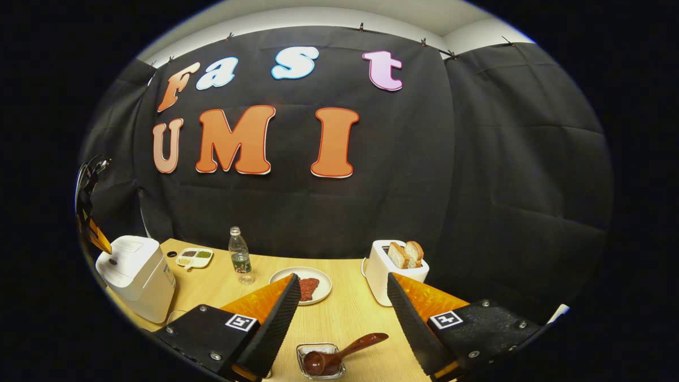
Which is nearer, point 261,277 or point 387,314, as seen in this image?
point 387,314

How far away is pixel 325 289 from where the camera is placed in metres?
0.495

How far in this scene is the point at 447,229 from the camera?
2.377ft

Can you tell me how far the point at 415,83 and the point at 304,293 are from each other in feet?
3.450

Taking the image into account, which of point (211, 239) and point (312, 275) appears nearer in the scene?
point (312, 275)

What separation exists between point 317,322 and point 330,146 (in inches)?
25.95

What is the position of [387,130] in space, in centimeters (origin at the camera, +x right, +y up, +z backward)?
(19.3, 28.0, -68.6)

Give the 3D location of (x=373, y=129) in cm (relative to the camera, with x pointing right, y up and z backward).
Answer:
(13.2, 27.6, -68.0)

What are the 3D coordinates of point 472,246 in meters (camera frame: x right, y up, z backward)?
(0.556, -0.258, -0.580)

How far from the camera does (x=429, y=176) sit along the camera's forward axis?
74.4cm

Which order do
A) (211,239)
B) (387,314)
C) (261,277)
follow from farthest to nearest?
(211,239) > (261,277) > (387,314)

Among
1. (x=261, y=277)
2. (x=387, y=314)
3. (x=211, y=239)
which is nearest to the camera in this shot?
(x=387, y=314)

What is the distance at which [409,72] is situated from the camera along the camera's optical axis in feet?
2.131

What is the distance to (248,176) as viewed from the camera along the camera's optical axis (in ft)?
2.135

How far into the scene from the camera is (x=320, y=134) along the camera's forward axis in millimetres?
662

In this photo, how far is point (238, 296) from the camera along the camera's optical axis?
41.1 centimetres

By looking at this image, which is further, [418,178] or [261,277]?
[418,178]

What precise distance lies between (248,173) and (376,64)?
77.6 centimetres

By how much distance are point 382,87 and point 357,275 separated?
862 millimetres

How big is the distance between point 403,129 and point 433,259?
0.718 meters

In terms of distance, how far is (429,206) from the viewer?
76.7 cm

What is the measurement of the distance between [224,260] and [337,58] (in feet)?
3.581

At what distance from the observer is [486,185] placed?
56.3cm
